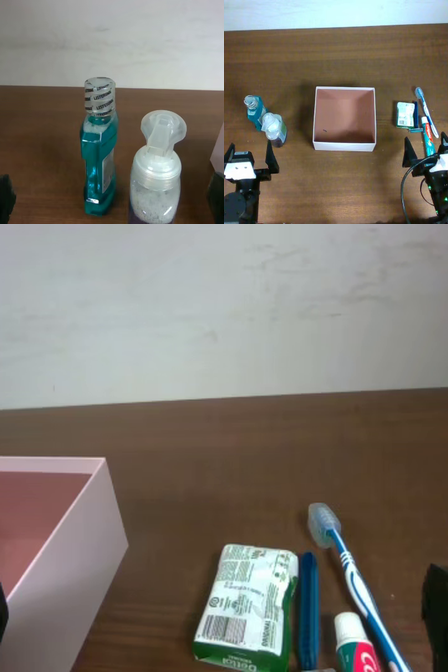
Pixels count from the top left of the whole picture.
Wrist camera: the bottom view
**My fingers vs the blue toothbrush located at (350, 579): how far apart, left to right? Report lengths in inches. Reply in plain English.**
The lateral offset of the blue toothbrush located at (350, 579) from the gripper fingertips is 4.2 in right.

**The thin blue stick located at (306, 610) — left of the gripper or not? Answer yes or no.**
no

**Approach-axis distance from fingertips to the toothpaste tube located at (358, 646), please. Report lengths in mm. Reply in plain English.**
Only counting the approach direction, the toothpaste tube located at (358, 646) is forward of the fingertip plane by 90 mm.

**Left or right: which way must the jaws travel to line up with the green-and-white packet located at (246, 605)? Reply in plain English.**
For alignment with the green-and-white packet located at (246, 605), the direction of travel is right.

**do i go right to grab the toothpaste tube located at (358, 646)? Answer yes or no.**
yes

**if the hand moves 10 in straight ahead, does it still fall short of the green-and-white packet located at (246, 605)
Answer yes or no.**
no

